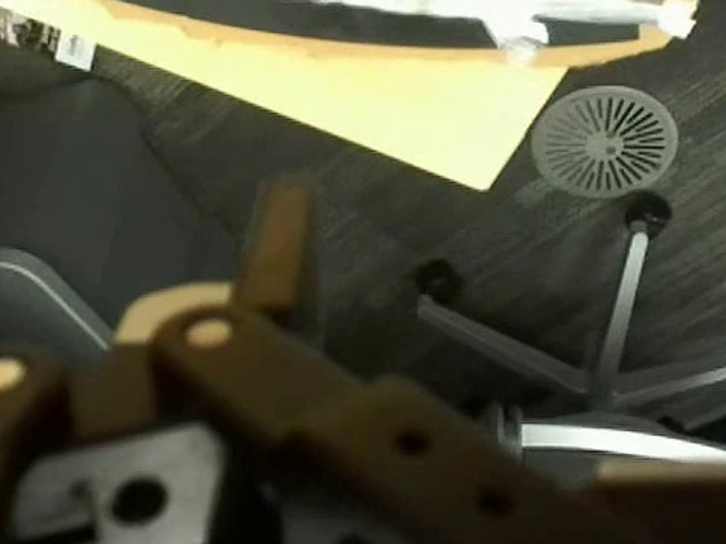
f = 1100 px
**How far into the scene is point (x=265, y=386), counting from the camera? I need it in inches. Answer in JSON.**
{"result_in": 4.2}

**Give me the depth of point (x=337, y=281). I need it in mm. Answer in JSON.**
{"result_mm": 1758}

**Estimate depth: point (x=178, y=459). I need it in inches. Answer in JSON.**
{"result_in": 4.5}

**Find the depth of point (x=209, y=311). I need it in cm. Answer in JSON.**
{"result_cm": 11.6}

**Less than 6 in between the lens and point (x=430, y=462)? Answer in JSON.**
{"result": true}

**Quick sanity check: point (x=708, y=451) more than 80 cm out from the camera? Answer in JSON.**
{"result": true}

